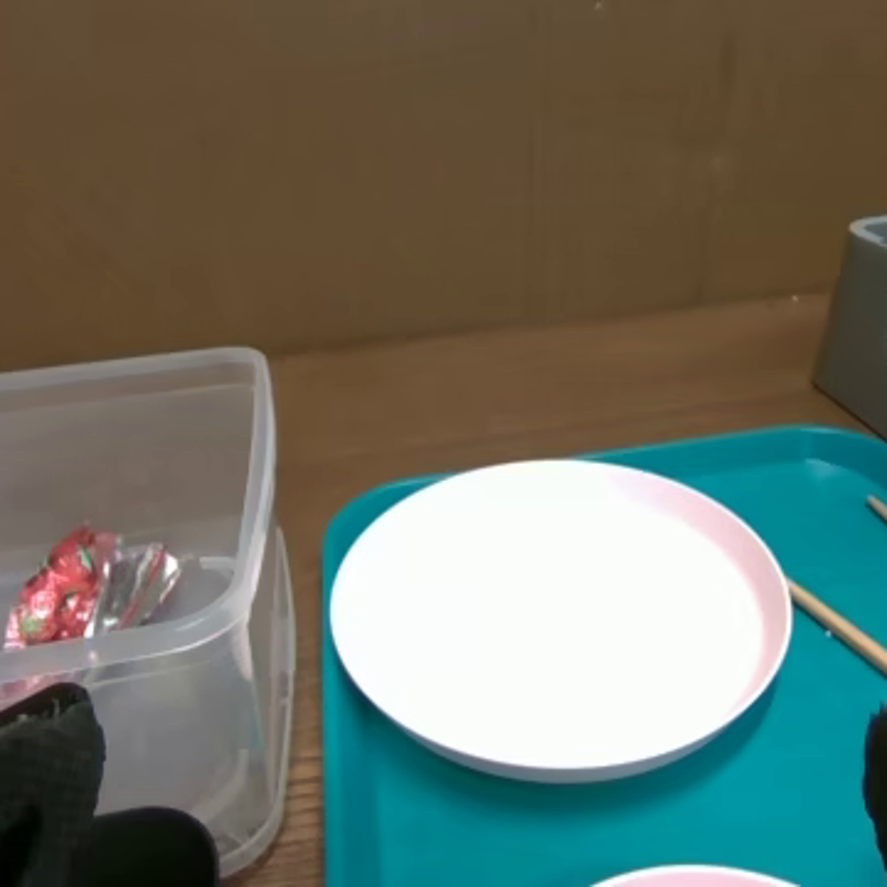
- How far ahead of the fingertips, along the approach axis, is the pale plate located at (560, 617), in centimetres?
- Moving straight along its axis, the tool tip reaches the level of the pale plate located at (560, 617) after 20.1cm.
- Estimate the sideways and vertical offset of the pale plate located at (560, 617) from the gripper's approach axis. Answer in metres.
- The alignment correction needed for the pale plate located at (560, 617) in the end effector's frame is 0.031m to the right and 0.141m down.
